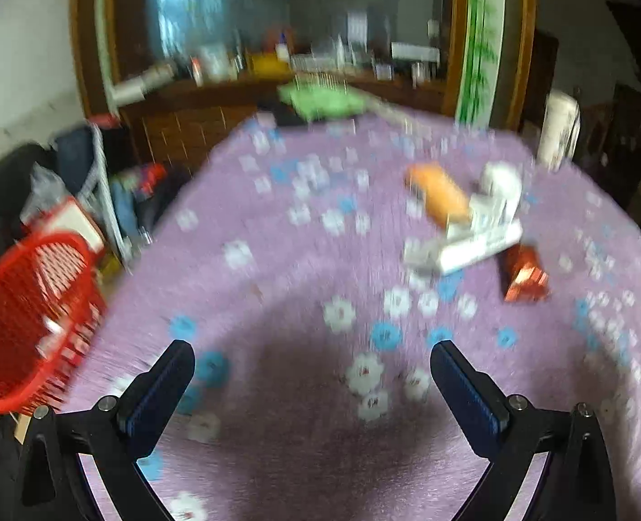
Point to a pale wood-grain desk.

I can't spot any pale wood-grain desk.

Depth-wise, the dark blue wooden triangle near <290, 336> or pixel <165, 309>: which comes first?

I don't see the dark blue wooden triangle anywhere in the frame.

